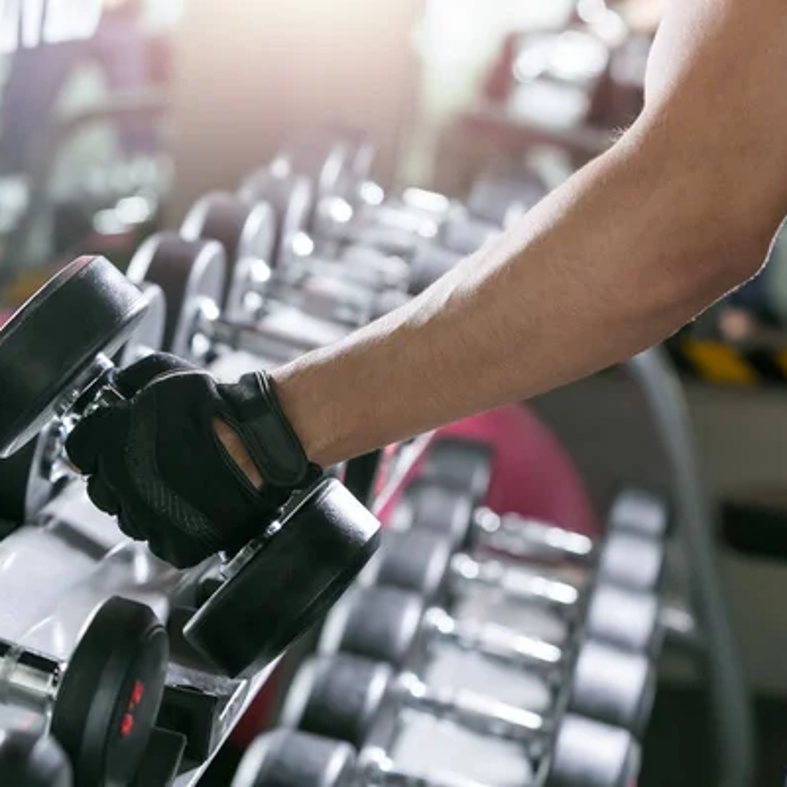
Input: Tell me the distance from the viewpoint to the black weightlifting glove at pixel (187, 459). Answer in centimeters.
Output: 130.2cm.
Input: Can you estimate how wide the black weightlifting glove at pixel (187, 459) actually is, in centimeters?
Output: 11.2cm.
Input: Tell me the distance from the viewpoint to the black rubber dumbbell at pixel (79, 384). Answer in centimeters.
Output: 131.0cm.
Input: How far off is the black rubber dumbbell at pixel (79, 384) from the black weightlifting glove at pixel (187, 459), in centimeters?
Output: 7.7cm.
